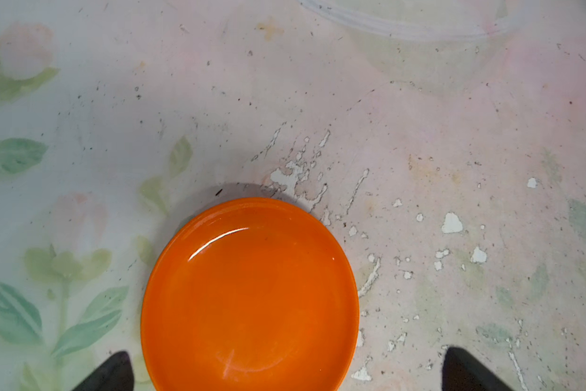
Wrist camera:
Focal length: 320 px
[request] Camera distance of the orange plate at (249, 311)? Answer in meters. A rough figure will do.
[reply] 0.23
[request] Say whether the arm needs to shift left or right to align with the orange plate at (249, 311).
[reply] left
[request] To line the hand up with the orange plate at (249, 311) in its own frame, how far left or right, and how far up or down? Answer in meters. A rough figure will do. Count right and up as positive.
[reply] [-0.02, -0.10]
